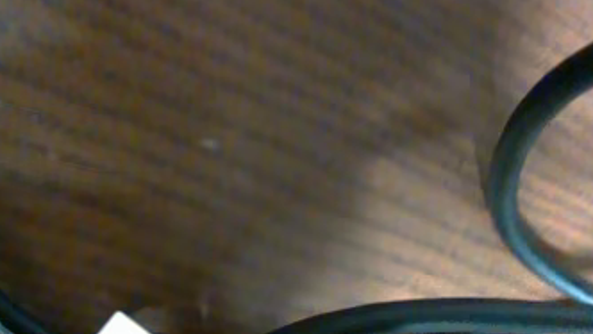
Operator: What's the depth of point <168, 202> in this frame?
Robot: 8.5 cm
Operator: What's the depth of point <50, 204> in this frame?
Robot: 7.8 cm
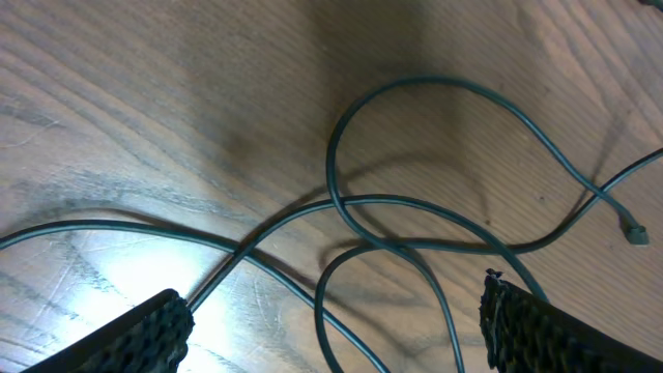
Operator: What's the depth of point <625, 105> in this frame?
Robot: 24.3 cm
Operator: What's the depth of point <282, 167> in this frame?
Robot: 17.8 cm
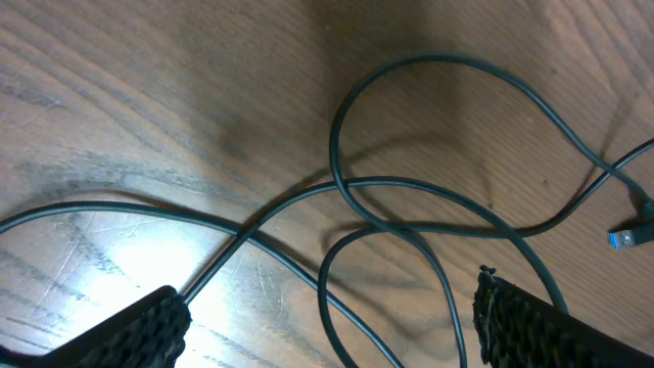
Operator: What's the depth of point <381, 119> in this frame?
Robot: 18.6 cm
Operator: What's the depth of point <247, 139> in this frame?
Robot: 16.8 cm
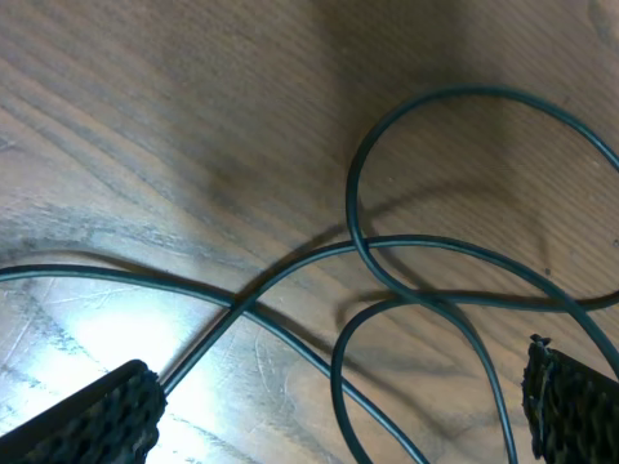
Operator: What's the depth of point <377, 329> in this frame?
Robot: 19.3 cm
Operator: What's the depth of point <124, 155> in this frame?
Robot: 16.3 cm
